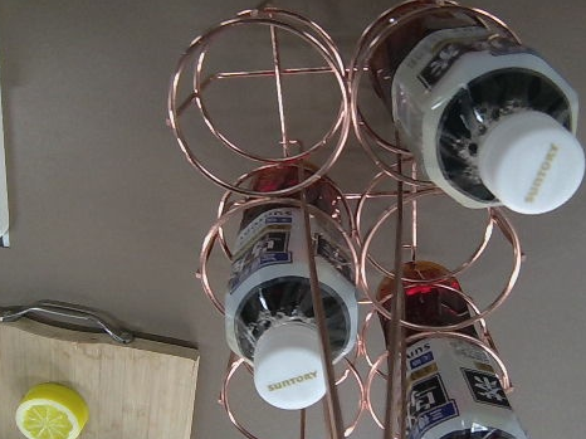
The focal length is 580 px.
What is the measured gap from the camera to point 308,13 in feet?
1.323

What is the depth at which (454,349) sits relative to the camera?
352mm

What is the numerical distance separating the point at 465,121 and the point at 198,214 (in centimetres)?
27.4

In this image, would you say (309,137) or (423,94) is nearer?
(423,94)

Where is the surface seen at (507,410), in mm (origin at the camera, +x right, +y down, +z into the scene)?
(112, 100, 294)

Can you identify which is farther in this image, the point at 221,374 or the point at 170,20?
the point at 221,374

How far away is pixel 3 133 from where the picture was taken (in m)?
0.458

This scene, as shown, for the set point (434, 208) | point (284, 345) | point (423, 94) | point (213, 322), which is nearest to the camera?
point (284, 345)

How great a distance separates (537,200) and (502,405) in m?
0.127

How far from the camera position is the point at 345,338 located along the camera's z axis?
0.912ft

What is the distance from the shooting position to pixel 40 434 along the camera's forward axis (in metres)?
0.538

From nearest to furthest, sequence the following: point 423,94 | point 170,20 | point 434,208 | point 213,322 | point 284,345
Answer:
point 284,345, point 423,94, point 170,20, point 434,208, point 213,322

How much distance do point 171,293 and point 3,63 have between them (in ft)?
0.699

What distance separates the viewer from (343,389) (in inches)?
20.79

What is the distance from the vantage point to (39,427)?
1.754 ft

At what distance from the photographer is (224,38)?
0.415 m

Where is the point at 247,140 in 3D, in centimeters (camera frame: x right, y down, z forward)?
(-3.4, -5.9, 44.3)

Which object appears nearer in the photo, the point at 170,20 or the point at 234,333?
the point at 234,333

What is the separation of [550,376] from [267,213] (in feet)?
1.067

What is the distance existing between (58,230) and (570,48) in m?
0.411

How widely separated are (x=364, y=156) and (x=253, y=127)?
0.085 metres

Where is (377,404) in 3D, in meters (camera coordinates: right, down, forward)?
(0.079, 0.172, 0.533)

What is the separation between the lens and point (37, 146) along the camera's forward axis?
46.0cm
